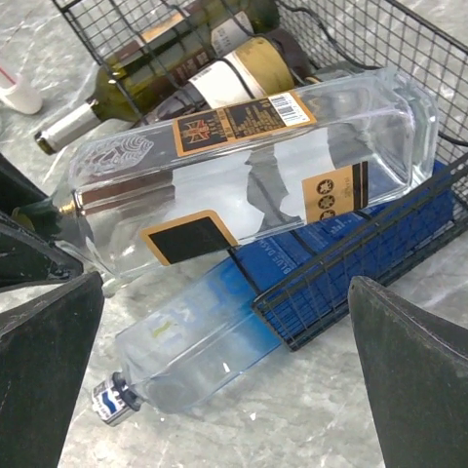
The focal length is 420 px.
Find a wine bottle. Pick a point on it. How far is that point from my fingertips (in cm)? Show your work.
Where the fingertips would meet: at (223, 285), depth ≈ 14.9 cm
Wine bottle: at (253, 72), depth ≈ 38.8 cm
Forward = object depth - fingertip depth = 38.8 - 14.9 = 23.9 cm
Right of the fingertips ≈ 1.9 cm
Down from the fingertips ≈ -16.5 cm
Total distance = √(forward² + right² + down²) = √(23.9² + 1.9² + (-16.5)²) = 29.1 cm
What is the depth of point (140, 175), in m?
0.210
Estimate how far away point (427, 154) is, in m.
0.226
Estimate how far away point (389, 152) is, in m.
0.223
